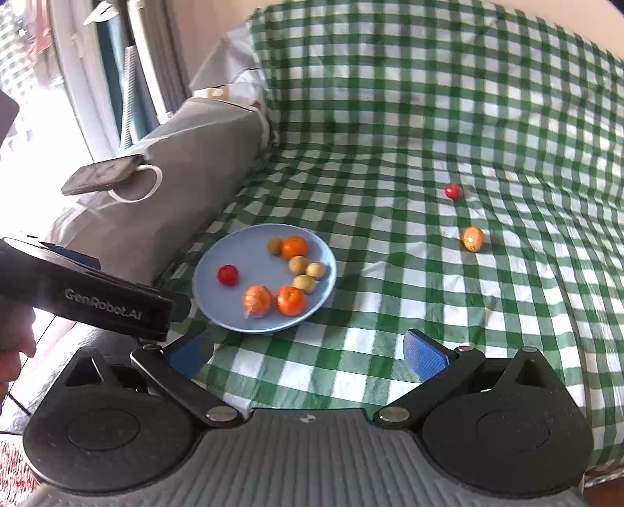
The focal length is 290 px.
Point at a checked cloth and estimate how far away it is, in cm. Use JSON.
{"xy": [393, 101], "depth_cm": 58.7}
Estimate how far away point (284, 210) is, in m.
0.522
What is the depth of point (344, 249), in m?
0.445
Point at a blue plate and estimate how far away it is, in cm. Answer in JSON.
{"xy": [243, 249], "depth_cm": 44.2}
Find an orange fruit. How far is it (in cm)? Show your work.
Location: (291, 298)
Edges: (290, 316), (292, 286)
Apparent span = √((292 - 290)² + (316 - 286)²) = 30 px
Physical span ≈ 3.6 cm
Distance = focal length · physical span / apparent span = 290 · 3.6 / 30 = 34.8 cm
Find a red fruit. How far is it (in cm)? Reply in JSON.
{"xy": [228, 273], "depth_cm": 39.3}
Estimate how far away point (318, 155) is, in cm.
66.1
